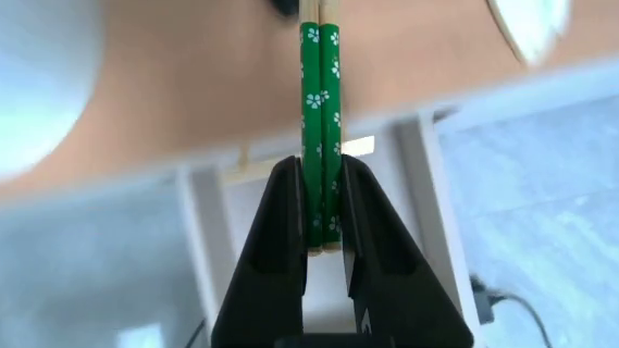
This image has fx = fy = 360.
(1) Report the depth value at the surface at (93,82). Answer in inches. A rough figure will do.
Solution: 8 inches
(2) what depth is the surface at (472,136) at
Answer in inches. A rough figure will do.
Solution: 38 inches
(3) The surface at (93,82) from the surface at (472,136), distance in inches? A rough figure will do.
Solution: 37 inches
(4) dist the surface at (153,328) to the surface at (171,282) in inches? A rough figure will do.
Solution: 6 inches
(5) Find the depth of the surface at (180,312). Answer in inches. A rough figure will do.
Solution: 40 inches
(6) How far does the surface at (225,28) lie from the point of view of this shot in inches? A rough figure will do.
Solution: 9 inches
